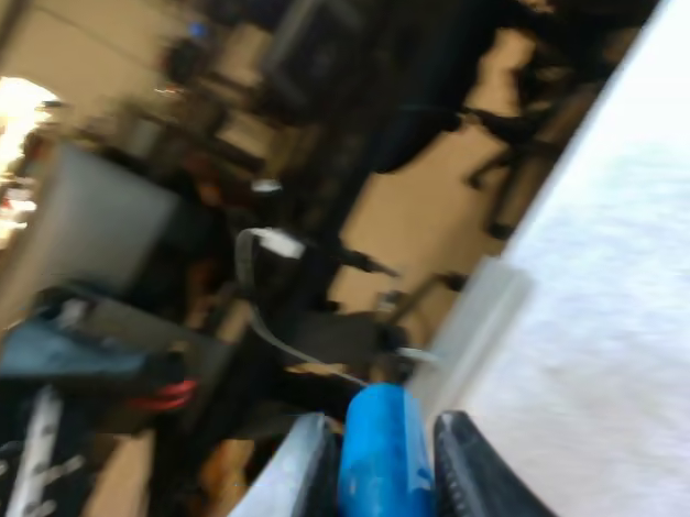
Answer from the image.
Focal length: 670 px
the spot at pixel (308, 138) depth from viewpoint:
1.26 meters
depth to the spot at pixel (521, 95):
2.12 meters
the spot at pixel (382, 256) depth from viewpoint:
2.93 meters
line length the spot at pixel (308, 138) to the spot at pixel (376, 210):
1.96 meters
